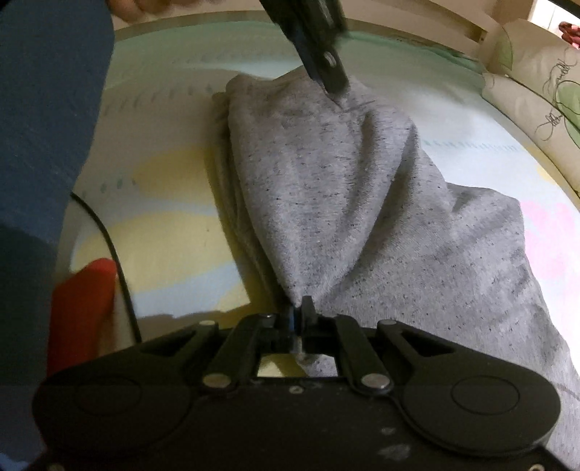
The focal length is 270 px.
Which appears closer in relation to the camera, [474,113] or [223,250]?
[223,250]

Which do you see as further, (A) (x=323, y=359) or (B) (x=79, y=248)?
(B) (x=79, y=248)

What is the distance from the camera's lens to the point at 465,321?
0.13 meters

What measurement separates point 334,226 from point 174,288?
99 millimetres

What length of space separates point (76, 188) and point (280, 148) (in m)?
0.18

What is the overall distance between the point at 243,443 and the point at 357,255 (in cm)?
12.1

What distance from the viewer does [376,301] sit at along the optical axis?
13.5cm

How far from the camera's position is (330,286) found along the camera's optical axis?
0.449 ft

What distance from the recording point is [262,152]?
17.3 cm

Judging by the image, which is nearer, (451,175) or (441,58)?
(451,175)

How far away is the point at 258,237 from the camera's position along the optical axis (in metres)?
0.15

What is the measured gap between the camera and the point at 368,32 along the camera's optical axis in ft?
2.08

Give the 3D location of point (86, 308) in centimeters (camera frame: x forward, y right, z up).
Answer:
(11.4, -12.1, -3.8)

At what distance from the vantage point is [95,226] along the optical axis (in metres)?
0.15

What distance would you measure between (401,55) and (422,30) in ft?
1.02

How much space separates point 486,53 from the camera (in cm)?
70.8

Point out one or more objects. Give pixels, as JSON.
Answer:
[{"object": "pastel bed sheet", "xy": [170, 217]}, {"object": "pillow", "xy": [537, 101]}]

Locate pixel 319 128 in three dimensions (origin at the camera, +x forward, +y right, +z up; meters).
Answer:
(0.193, 0.016, 0.088)
